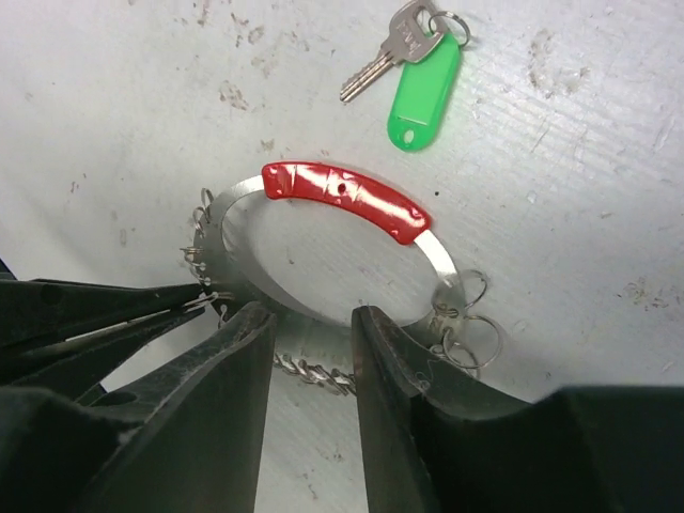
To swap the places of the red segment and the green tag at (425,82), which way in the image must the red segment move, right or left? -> Right
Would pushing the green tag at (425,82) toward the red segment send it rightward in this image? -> No
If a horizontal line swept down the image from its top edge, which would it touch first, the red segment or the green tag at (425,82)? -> The green tag
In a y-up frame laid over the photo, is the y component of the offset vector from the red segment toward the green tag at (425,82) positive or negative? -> Positive
